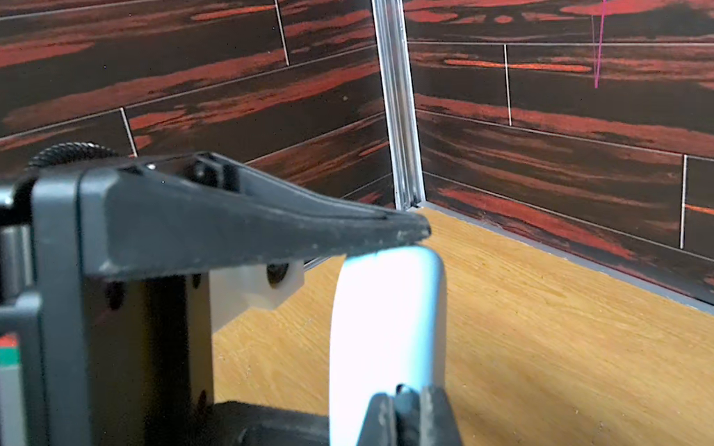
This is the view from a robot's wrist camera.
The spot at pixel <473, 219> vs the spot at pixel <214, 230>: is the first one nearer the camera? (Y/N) N
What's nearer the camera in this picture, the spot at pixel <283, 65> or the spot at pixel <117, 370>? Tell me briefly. Closer: the spot at pixel <117, 370>
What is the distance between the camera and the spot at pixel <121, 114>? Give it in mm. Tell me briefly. The camera is 578 mm from the spot at pixel <121, 114>.
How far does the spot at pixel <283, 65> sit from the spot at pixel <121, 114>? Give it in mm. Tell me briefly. roughly 223 mm
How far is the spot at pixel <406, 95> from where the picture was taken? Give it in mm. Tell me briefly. About 779 mm from the camera.
